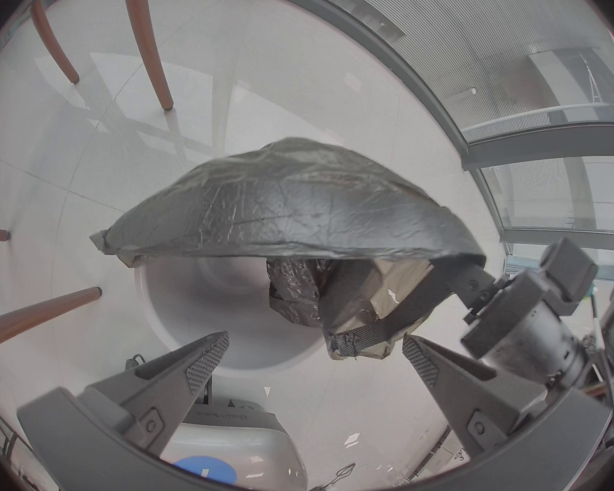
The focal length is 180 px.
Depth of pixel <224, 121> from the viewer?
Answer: In this image, the depth of pixel <224, 121> is roughly 318 mm.
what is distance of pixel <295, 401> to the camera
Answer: Pixel <295, 401> sits 450 mm from the camera.
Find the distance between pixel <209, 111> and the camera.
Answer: The photo places pixel <209, 111> at a depth of 302 mm.
